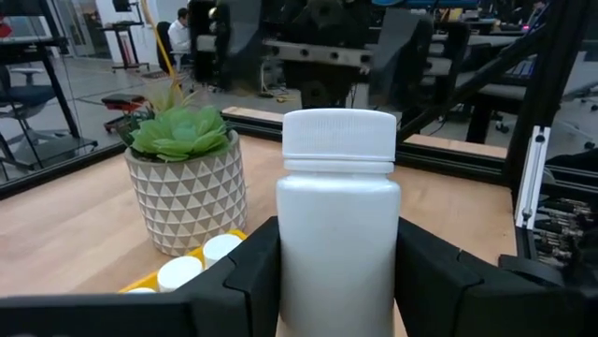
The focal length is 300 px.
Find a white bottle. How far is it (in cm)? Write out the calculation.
Pixel: (337, 195)
Edge pixels: (279, 222), (397, 222)
Size in the image = 397 - 279 = 118 px
Actual size ≈ 3.4 cm
Distance from the camera = focal length × actual size / size in the image = 300 × 3.4 / 118 = 8.6 cm
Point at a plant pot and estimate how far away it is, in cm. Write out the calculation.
Pixel: (190, 191)
Edge pixels: (139, 205), (245, 186)
Size in the image = √((245 - 139)² + (205 - 186)²) = 108 px
Actual size ≈ 12.1 cm
Distance from the camera = focal length × actual size / size in the image = 300 × 12.1 / 108 = 33.6 cm
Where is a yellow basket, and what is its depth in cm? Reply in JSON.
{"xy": [148, 282], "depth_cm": 25.7}
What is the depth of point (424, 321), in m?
0.074
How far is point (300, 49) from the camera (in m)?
0.205
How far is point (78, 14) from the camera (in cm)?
423.5
